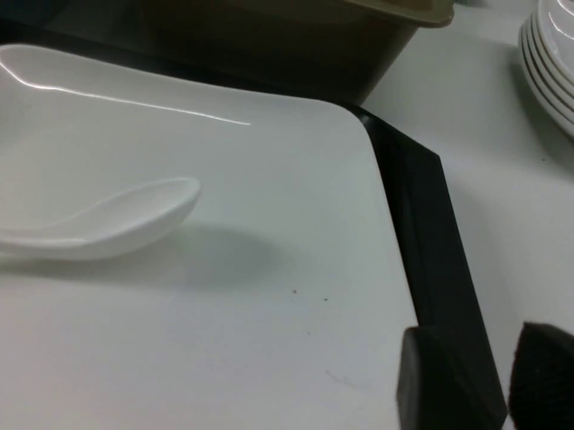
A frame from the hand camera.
Operator: I'd like the distance from the camera to the point at (335, 395).
A: 22.5cm B: 5.5cm C: 45.6cm D: 11.1cm
Robot: A: 22.5cm
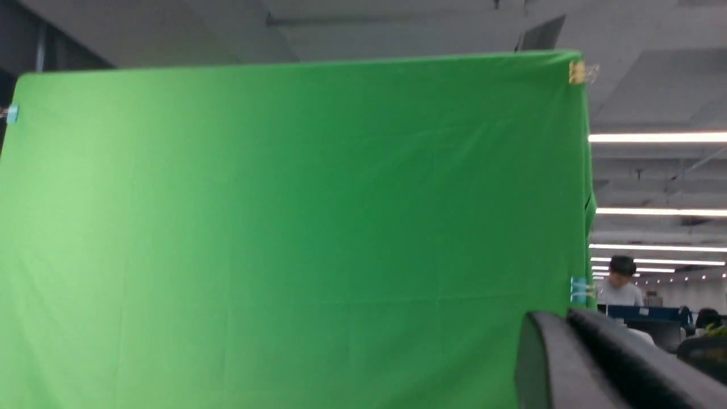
Operator: I'd like the distance from the camera to the point at (335, 376).
A: 118.9cm B: 71.2cm
Robot: B: 71.2cm
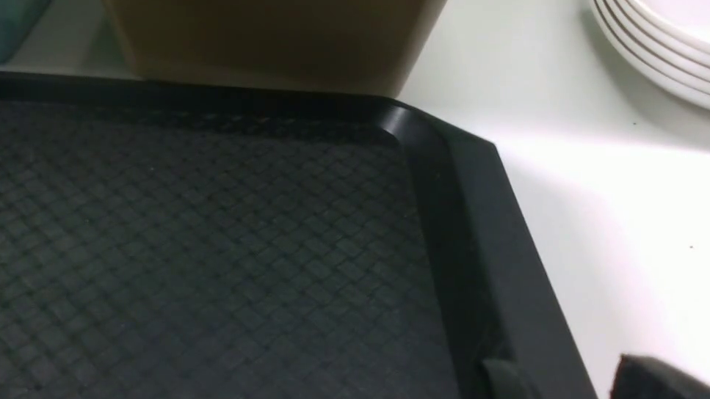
Operator: I'd like the distance from the camera to the point at (694, 172).
A: 38.2cm B: 24.1cm
Robot: A: 38.2cm
